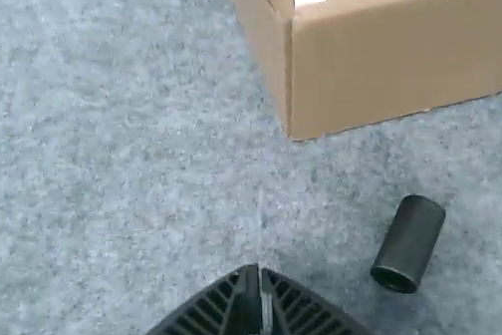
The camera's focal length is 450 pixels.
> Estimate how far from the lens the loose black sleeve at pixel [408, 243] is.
Roughly 6.5 in from the viewpoint.
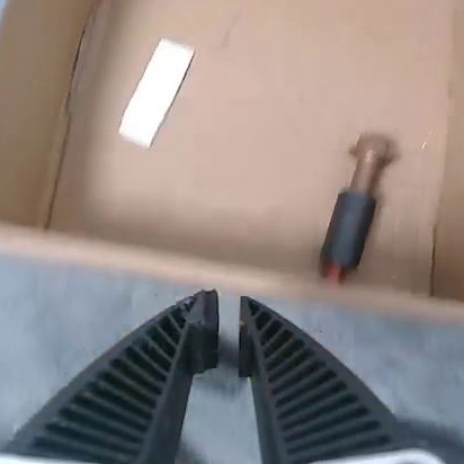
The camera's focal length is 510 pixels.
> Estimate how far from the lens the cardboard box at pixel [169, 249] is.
Roughly 9.3 in from the viewpoint.
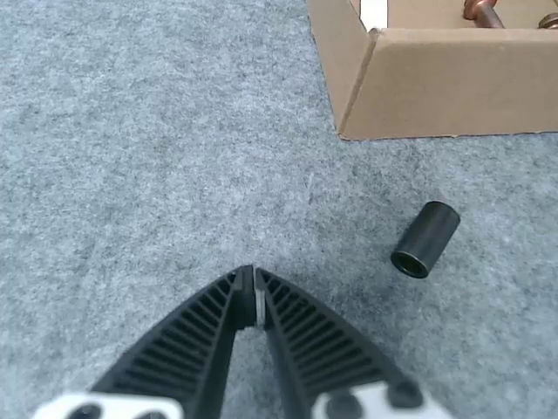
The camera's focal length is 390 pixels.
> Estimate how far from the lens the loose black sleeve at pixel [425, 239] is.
Roughly 6.9 in from the viewpoint.
